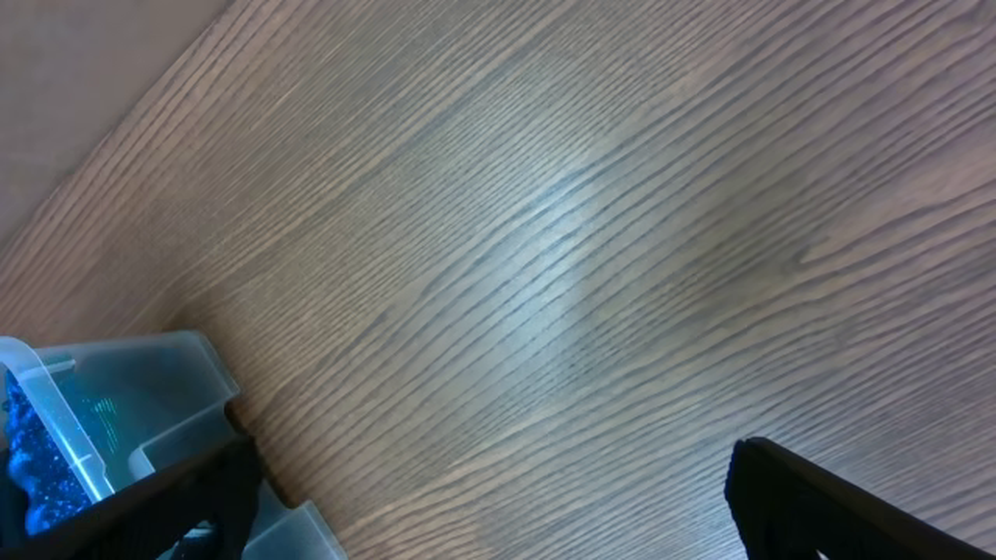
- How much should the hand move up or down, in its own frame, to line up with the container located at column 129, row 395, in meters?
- It's 0.137 m down.
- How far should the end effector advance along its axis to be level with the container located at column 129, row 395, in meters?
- Around 0.195 m forward.
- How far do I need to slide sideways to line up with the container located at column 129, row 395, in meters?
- 0.242 m left, roughly.
